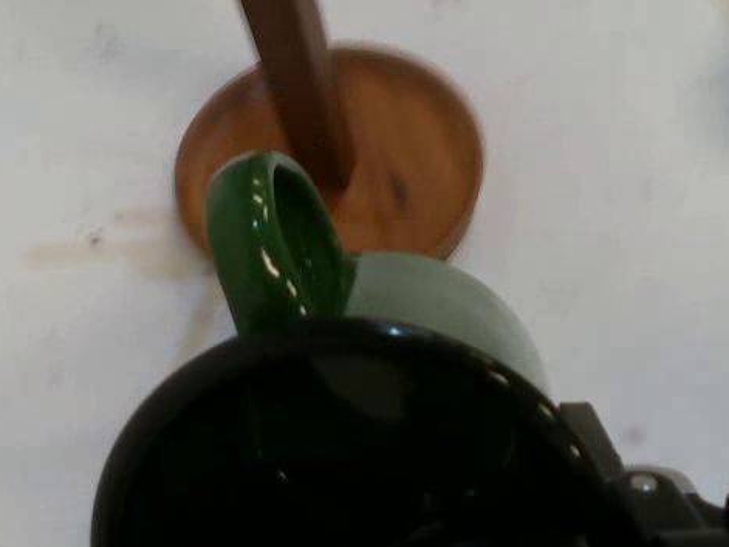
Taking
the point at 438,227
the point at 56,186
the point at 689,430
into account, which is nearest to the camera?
the point at 689,430

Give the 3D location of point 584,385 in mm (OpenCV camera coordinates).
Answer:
(91, 46, 386)

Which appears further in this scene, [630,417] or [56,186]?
[56,186]

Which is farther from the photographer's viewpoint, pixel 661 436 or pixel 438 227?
pixel 438 227

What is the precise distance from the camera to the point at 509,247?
1.402 ft

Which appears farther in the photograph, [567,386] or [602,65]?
[602,65]

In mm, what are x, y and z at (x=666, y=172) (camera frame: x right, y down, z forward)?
(140, -47, 434)

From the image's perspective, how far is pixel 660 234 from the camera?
417mm

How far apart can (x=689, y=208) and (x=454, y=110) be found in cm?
12.0

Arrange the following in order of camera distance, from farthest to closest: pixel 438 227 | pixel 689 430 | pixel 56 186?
1. pixel 56 186
2. pixel 438 227
3. pixel 689 430

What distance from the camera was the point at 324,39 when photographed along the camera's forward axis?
0.380 meters

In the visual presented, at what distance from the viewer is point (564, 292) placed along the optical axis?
41.0 centimetres

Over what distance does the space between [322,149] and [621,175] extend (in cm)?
14.0

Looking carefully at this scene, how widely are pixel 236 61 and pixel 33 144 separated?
118mm

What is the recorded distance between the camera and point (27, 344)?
443 millimetres

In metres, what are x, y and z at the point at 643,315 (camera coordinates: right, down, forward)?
(0.119, 0.018, 0.398)

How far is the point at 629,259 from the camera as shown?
16.27 inches

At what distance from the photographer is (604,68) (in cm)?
47.3

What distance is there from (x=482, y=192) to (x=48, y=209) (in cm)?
22.1

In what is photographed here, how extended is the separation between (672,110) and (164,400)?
14.34 inches

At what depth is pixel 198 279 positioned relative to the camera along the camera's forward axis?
0.447 metres

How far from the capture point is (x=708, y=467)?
1.180 feet
